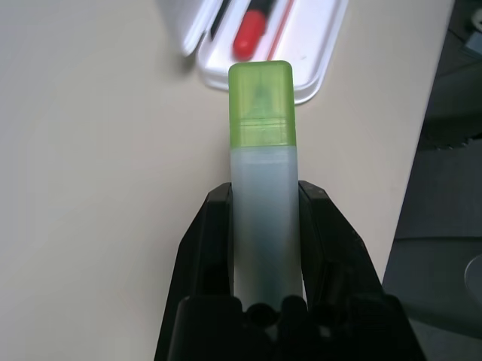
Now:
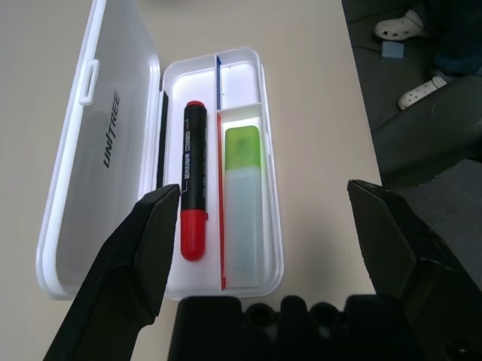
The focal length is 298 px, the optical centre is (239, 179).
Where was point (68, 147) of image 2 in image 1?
out of view
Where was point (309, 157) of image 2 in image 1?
[369, 20]
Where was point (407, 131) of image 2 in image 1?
[460, 83]
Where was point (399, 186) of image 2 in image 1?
[424, 142]
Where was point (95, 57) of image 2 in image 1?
out of view
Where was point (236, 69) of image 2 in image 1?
out of view
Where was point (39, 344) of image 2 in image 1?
[76, 80]
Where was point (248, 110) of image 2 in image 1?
out of view
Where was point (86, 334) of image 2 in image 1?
on the gripper
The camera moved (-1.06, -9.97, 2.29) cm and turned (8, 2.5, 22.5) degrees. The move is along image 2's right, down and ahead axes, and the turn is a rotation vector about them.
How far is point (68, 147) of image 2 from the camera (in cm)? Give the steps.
Match in image 1: out of view, so can't triangulate
Depth: about 13.6 cm
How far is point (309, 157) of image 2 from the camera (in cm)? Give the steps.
Match in image 1: (369, 20)
Lens distortion: small
With the camera's turn undone = (369, 20) rotated by (-8, -2.5, -22.5) degrees = (289, 40)
Parallax in y = 40 - 157 = -117 px
Pixels from centre = 40 - 179 = -139 px
Depth = (focal length * move down - pixels from centre * move ahead) / parallax = (298 * (-9.97) - (-139) * 2.29) / (-117) = (-2971.06 - (-318.31)) / (-117) = -2652.75 / (-117) = 22.7 cm
